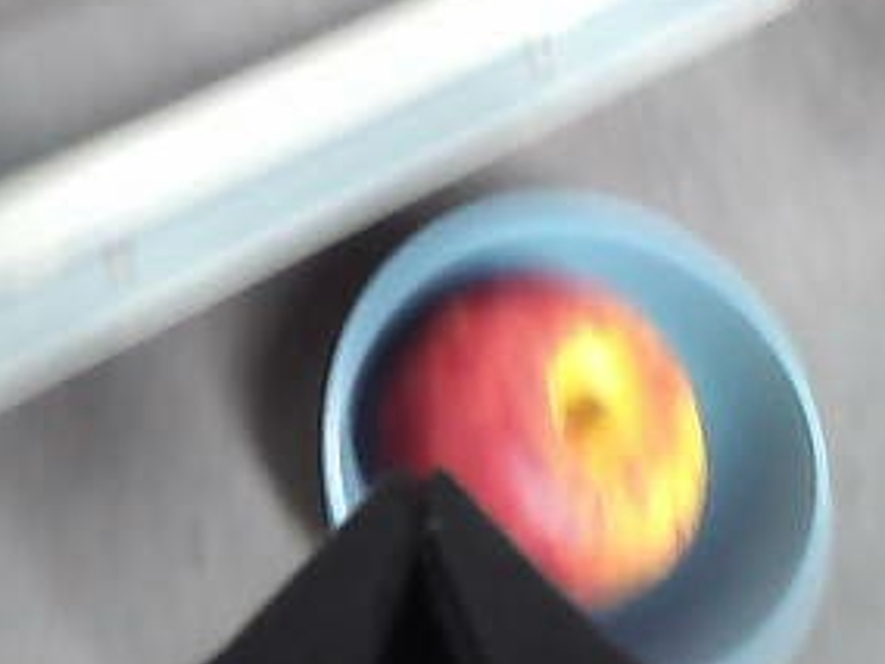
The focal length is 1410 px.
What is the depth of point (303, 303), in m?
0.370
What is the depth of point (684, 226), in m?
0.408
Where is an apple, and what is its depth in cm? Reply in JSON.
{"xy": [534, 388], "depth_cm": 30.7}
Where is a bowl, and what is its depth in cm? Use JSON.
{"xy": [727, 612], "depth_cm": 32.3}
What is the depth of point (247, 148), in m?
0.334
